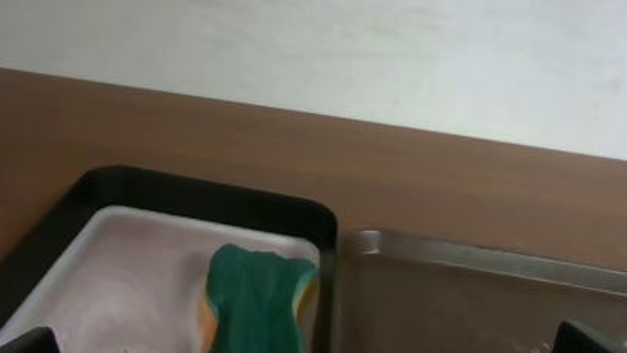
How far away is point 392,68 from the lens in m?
0.609

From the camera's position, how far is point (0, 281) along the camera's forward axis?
0.911 ft

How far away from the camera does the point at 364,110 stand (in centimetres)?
63.6

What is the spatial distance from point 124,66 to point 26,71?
11.9 centimetres

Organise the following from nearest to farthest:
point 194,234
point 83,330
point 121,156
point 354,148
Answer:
point 83,330 → point 194,234 → point 121,156 → point 354,148

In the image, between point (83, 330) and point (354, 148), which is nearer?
point (83, 330)

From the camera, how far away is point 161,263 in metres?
0.341

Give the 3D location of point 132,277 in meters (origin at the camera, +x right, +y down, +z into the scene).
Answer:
(-0.119, 0.066, 0.325)

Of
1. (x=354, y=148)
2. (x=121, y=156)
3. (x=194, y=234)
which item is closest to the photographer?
(x=194, y=234)

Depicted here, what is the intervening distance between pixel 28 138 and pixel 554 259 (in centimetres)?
48.3

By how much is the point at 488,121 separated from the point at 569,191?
137mm

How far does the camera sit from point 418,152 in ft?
1.930

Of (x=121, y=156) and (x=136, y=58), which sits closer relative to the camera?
(x=121, y=156)

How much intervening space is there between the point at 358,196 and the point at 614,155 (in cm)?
42.0

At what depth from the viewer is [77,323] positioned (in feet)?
0.940

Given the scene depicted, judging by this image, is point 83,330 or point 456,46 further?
point 456,46

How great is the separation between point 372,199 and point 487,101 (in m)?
0.257

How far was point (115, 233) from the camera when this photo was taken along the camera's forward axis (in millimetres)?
359

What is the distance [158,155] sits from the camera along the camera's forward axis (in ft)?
1.570

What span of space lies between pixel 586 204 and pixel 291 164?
1.077ft

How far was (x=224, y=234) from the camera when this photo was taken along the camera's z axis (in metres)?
0.377

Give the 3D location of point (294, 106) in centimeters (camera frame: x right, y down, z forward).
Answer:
(-2.5, -8.9, 63.2)

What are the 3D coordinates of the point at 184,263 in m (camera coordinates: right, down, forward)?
(-0.090, 0.061, 0.345)
